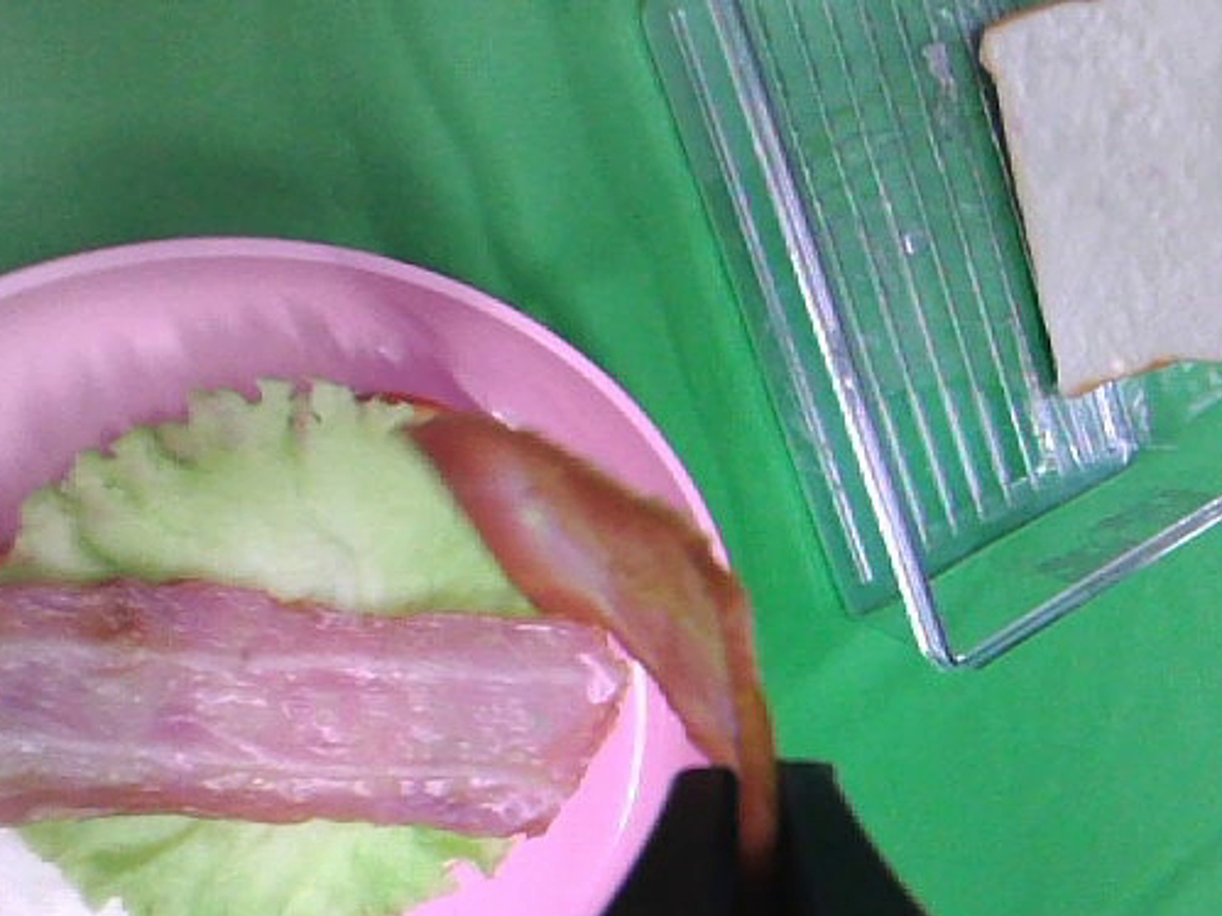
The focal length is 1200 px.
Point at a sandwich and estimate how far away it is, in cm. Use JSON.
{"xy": [302, 650], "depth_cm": 23.6}
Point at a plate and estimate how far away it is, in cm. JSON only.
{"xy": [86, 344], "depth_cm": 23.4}
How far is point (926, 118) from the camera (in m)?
0.342
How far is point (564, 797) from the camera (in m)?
0.265
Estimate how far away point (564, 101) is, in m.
0.291
